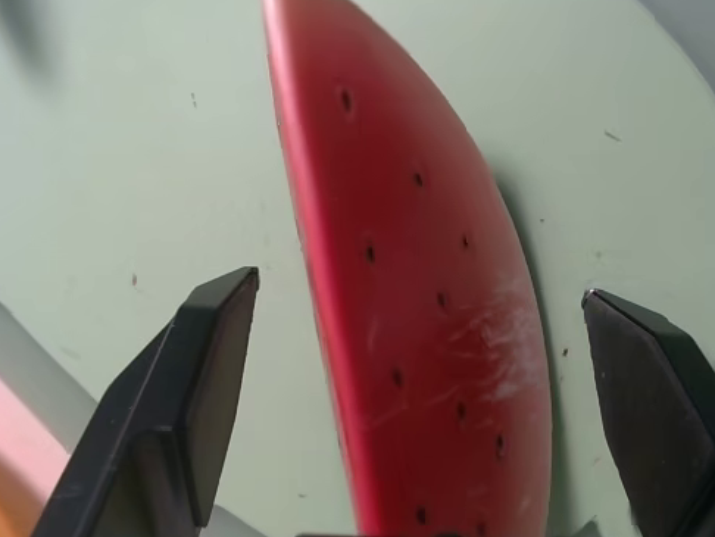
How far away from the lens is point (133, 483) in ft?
0.252

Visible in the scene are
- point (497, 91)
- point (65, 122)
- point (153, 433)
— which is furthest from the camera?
point (65, 122)

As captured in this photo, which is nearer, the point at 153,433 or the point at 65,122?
the point at 153,433

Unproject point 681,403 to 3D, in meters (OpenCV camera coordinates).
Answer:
(0.048, 0.020, 0.084)

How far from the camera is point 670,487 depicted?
8.5cm

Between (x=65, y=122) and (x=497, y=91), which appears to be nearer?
(x=497, y=91)

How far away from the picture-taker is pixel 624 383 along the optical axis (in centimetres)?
10.2

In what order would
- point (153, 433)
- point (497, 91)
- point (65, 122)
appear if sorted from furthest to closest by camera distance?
point (65, 122), point (497, 91), point (153, 433)

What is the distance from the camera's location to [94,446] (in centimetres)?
7.6

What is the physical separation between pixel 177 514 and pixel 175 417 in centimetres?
1.7

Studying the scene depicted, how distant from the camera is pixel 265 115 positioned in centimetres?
16.9

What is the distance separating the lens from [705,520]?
7.9 centimetres

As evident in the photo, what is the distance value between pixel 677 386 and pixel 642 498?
0.069 ft

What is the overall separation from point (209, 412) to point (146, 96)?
0.429 feet

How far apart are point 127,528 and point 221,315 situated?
37 mm

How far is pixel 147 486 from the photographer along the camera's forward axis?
3.18 inches

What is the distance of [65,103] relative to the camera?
20.1 cm

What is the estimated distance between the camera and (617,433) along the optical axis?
0.103 m

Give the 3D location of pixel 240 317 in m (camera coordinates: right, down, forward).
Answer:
(-0.022, 0.009, 0.111)

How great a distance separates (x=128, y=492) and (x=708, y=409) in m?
0.080

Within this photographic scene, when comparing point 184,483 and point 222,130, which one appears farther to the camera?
point 222,130

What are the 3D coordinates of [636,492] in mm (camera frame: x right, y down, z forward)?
(47, 37, 95)
